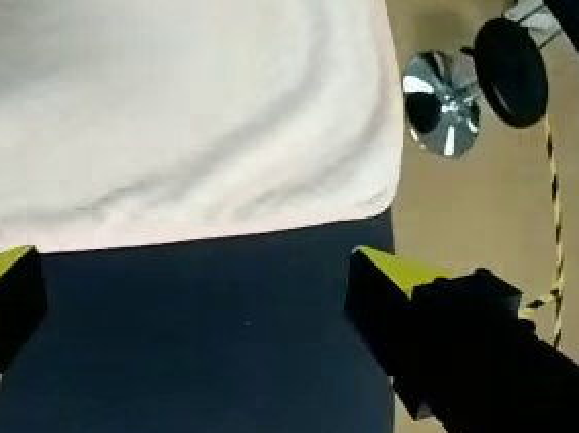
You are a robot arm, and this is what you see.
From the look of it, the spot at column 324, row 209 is 14.2 inches from the camera.
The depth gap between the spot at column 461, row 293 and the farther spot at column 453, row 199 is 49.2 inches.
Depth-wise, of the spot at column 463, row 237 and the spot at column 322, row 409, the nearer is the spot at column 322, row 409.
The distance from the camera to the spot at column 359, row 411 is 15.3 inches.
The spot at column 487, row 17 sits 56.7 inches from the camera.
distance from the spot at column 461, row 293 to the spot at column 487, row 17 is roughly 67.9 inches
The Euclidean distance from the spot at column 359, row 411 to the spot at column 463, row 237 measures 42.7 inches.
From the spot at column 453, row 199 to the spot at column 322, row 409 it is 43.3 inches.
